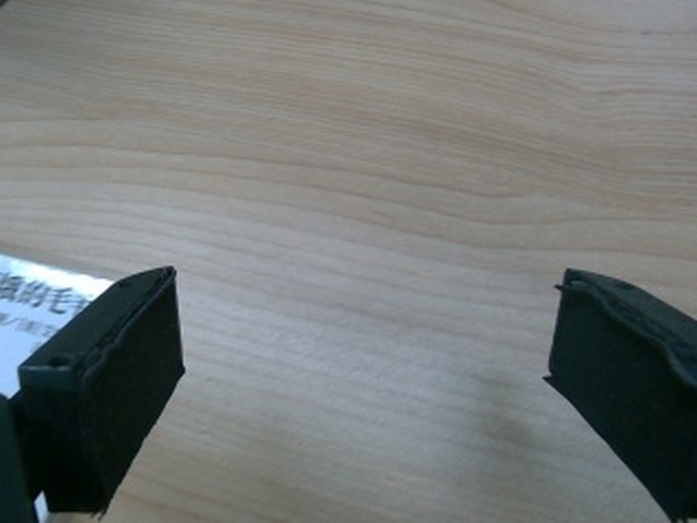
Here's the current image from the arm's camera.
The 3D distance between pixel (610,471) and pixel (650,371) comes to 66 mm.
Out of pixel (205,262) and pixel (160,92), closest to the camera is pixel (205,262).
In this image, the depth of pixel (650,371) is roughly 67 mm.
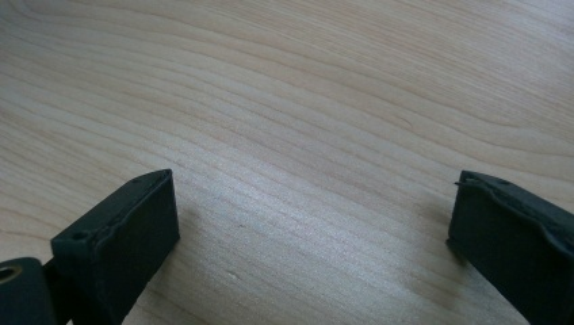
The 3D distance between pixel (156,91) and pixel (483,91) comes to 135 mm.
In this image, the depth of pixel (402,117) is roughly 115 mm.
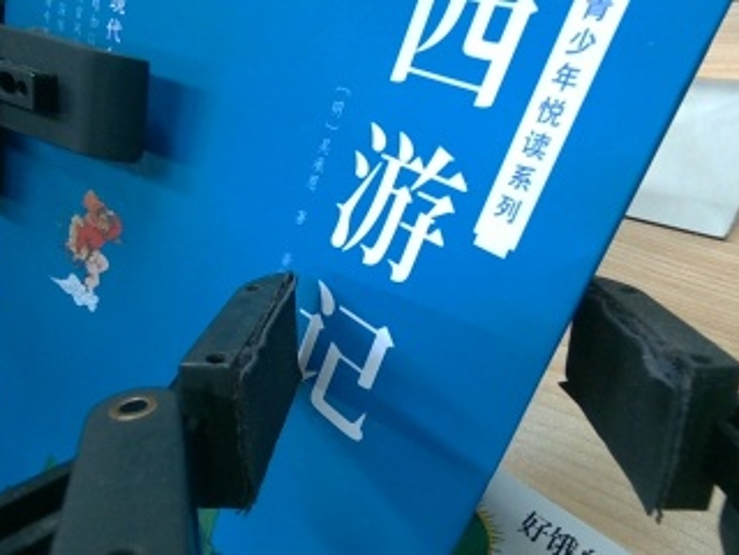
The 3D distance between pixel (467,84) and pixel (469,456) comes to 63 mm.
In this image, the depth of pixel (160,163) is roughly 149 mm.
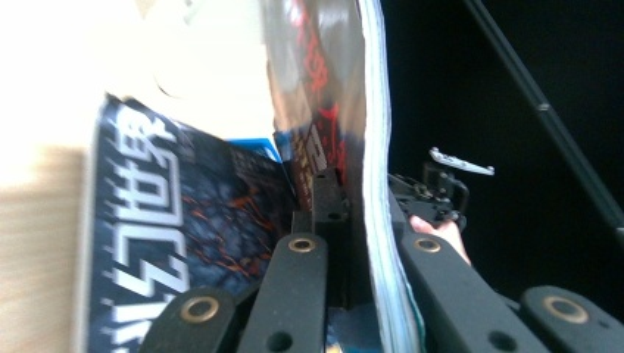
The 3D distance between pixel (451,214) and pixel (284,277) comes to 383 mm.
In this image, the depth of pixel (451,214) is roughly 401 mm.
